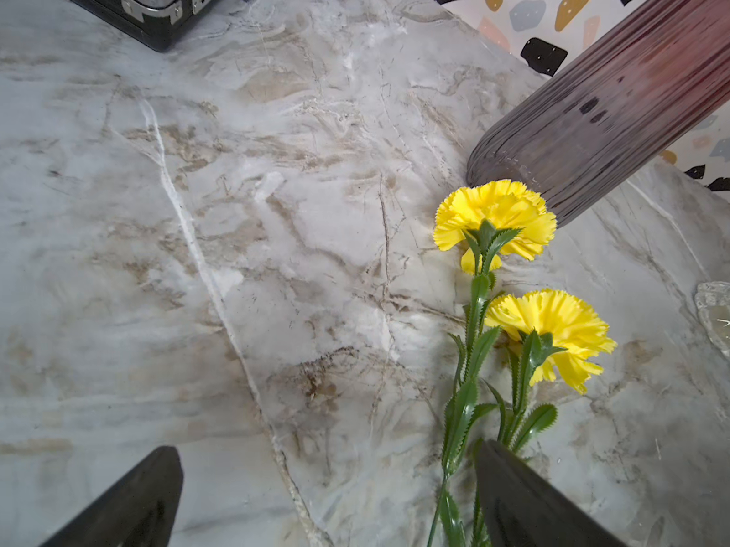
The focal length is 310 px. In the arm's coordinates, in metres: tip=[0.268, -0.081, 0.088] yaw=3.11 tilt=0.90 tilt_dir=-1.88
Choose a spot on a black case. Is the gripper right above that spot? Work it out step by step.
Black case: pixel (154, 25)
Where the gripper would land: (278, 441)
Error right in the picture ≈ -0.101 m
Error up in the picture ≈ 0.240 m
Picture right, in the arm's axes = (cos(yaw), sin(yaw)) = (cos(3.11), sin(3.11)) = (-1.000, 0.032)
Picture up, in the arm's axes = (-sin(yaw), cos(yaw)) = (-0.032, -1.000)
Move = error right × picture right + error up × picture up = -0.101 × (-1.000, 0.032) + 0.240 × (-0.032, -1.000) = (0.093, -0.243) m
Target = tip + move = (0.268, -0.081) + (0.093, -0.243) = (0.361, -0.324) m
Length of the move = √(0.093² + (-0.243)²) = 0.260 m
Lined up (within 0.02 m)? 0.260 ≥ 0.02, so no
